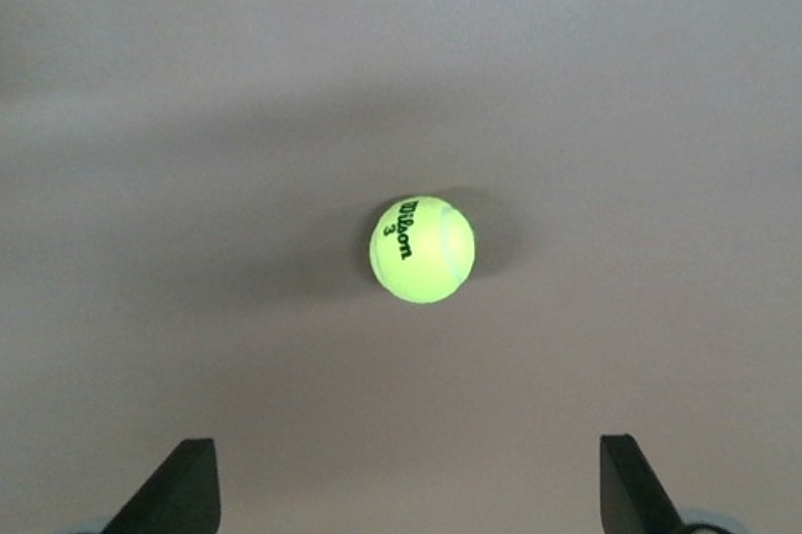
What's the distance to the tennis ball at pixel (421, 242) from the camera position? ~40.2 cm
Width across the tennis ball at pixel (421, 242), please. ~6.5 cm
